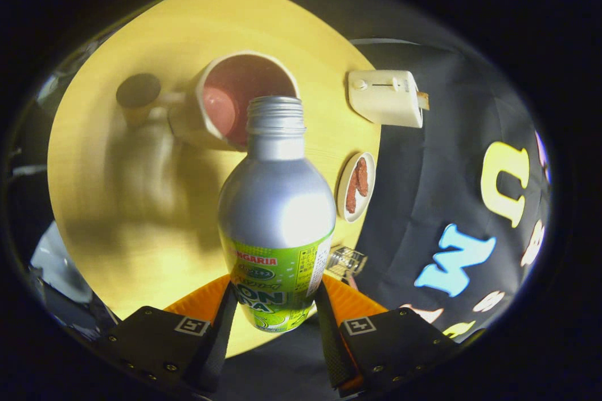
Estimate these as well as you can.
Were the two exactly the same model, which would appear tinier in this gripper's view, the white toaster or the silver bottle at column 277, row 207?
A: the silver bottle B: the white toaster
B
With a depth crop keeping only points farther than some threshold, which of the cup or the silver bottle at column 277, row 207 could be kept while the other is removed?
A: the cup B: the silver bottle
A
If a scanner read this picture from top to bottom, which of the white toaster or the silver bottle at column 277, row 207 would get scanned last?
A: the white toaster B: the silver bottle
B
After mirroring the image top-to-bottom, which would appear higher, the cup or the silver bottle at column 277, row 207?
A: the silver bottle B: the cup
A
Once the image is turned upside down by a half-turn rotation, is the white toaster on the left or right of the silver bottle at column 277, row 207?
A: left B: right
A
